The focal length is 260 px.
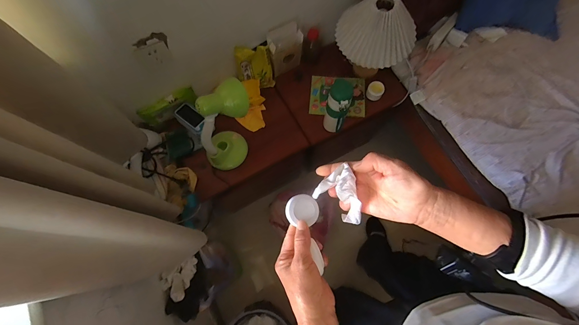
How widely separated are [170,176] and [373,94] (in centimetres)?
80.5

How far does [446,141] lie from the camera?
0.991 m

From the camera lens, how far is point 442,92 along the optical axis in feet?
3.152

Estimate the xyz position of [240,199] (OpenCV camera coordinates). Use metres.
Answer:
(-0.267, 0.203, 1.434)

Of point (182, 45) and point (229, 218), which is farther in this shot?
point (229, 218)

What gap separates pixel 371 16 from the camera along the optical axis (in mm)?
766

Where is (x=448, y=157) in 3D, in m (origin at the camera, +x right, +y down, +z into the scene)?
(0.611, -0.018, 1.007)

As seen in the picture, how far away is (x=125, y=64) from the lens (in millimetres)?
762

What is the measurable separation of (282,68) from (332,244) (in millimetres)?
894

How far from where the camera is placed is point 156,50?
759 millimetres

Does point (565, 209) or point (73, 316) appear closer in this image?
point (73, 316)

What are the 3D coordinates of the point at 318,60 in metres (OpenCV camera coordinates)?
(0.116, -0.407, 1.049)

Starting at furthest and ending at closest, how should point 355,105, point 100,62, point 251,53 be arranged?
point 355,105
point 251,53
point 100,62

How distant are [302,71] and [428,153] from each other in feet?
2.023

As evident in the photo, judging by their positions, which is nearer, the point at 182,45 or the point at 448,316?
the point at 448,316

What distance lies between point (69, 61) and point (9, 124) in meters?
0.338

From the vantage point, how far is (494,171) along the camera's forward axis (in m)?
0.901

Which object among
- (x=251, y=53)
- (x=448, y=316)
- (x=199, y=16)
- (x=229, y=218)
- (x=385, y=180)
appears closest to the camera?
(x=385, y=180)

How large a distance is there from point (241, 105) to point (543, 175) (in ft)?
3.400

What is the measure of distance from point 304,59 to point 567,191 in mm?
1055

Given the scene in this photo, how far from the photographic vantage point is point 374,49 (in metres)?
0.812

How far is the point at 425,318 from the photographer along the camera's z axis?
383mm

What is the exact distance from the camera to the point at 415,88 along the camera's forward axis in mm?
1006
